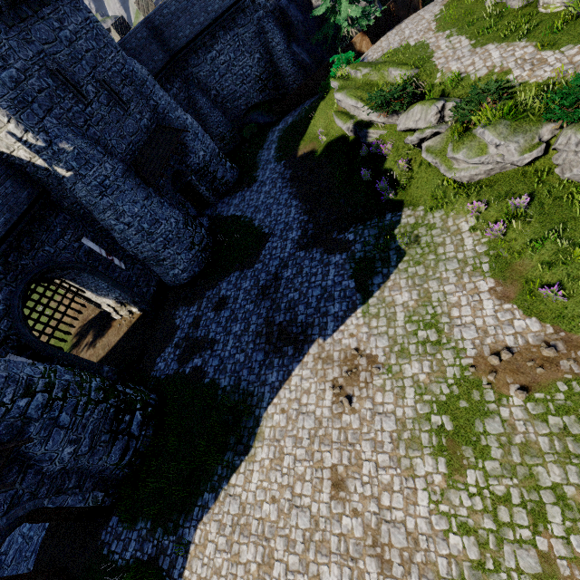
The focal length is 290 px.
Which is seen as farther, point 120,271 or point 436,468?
point 120,271

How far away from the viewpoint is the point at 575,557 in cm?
620

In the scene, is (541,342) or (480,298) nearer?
(541,342)

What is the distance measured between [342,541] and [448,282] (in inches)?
351

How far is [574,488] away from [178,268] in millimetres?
19568

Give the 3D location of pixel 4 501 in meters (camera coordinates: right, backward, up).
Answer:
(-9.92, -10.09, -7.37)

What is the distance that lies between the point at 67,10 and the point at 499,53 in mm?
21637

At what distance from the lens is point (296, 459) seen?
9.91 m

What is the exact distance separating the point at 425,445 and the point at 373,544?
2949 mm

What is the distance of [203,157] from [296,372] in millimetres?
18262

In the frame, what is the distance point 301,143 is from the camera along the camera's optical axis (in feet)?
72.5

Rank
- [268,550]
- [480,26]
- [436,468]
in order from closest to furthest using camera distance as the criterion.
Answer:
[436,468] < [268,550] < [480,26]

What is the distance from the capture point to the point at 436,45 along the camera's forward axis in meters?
15.7

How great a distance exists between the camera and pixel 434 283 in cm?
1087

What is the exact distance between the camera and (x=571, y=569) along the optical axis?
6.14 metres

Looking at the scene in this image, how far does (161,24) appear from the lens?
21.9 m

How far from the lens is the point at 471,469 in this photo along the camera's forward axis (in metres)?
7.70

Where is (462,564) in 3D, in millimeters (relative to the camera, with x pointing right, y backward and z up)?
(4111, -6906, -6529)

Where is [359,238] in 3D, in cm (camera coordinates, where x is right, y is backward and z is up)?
(330, -1382, 244)

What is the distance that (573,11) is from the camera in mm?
11484

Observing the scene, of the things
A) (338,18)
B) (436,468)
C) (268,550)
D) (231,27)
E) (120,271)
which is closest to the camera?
(436,468)

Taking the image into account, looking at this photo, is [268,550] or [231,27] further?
[231,27]

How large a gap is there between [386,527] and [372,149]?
55.2 feet
